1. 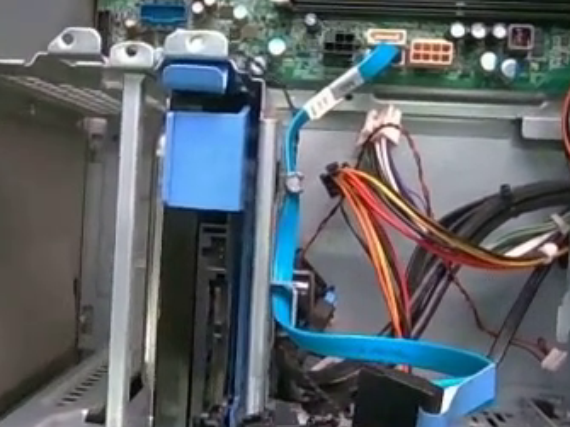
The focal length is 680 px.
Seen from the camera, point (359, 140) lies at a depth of 32.2 cm.
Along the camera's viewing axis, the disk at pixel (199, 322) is 18.8 cm out.
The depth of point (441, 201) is 33.1 cm.
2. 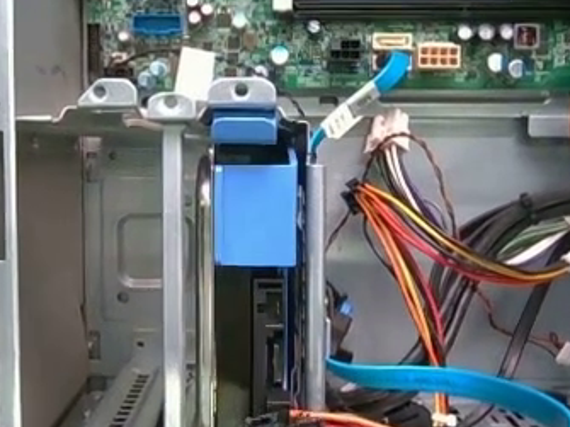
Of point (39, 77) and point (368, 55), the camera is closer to point (39, 77).
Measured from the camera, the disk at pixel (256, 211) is 17.4 cm away.
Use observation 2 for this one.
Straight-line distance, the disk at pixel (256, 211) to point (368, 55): 16.0 cm.
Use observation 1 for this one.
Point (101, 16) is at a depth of 32.3 cm.
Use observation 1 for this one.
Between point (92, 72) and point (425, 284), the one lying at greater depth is point (425, 284).
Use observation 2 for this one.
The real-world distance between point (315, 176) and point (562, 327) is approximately 20.8 cm.
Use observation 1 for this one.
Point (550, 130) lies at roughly 32.1 cm from the camera.
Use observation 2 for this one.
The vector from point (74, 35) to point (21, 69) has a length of 6.6 cm.
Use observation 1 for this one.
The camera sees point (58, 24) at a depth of 28.6 cm.
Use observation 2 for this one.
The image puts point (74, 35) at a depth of 29.5 cm.
